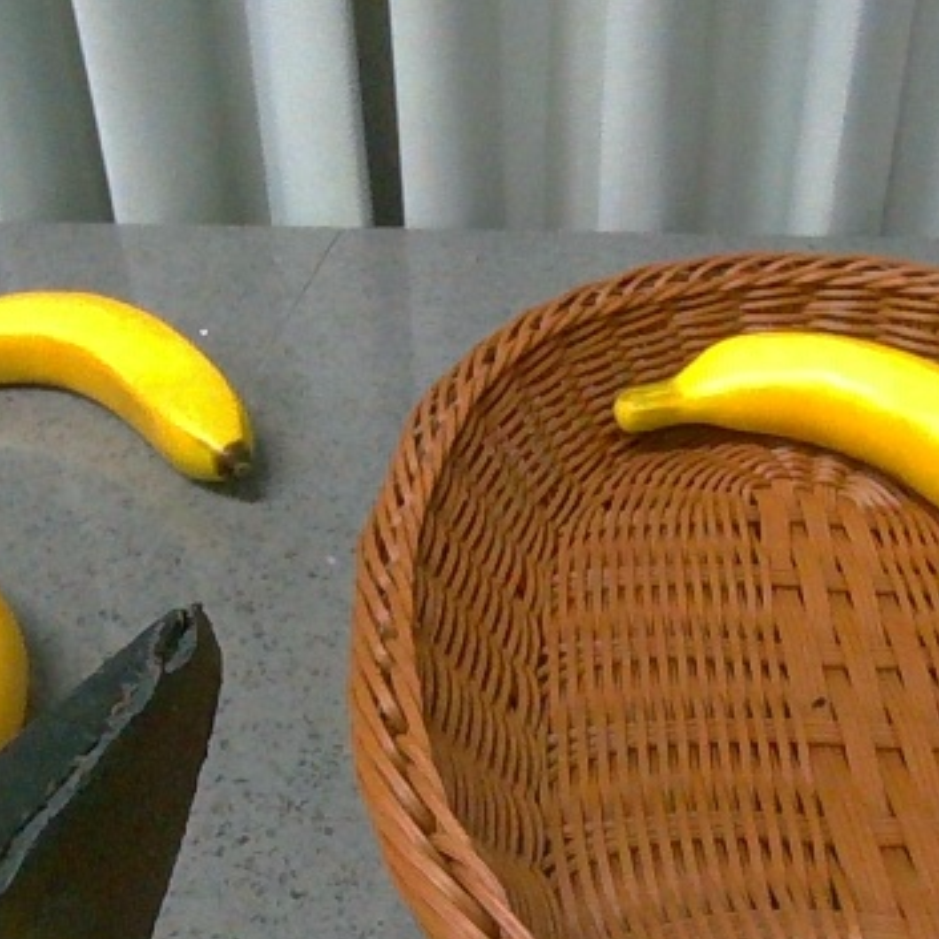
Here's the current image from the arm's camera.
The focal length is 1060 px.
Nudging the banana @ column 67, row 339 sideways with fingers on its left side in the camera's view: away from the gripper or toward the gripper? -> toward the gripper
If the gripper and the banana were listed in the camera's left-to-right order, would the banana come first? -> yes
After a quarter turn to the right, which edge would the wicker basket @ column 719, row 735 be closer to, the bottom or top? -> bottom
